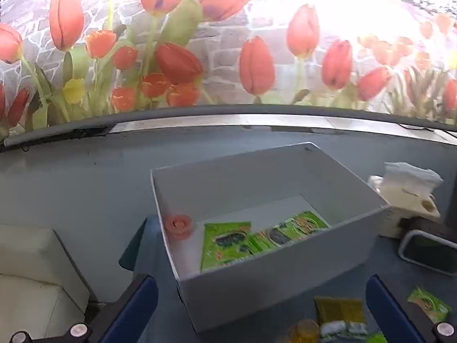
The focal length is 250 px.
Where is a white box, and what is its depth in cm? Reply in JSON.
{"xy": [262, 187], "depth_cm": 45.9}
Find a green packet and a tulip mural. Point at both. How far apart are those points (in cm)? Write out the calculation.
Green packet: pixel (226, 243), depth ≈ 36.8 cm
Tulip mural: pixel (264, 24), depth ≈ 33.5 cm
Difference in the image plane ≈ 35.2 cm
Depth difference = 36.8 - 33.5 = 3.3 cm
Straight-line distance = sqrt(difference in the image plane^2 + depth difference^2) = sqrt(35.2^2 + 3.3^2) = 35.4 cm
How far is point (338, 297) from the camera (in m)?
0.333
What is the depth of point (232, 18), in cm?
32.2
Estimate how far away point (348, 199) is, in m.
0.395
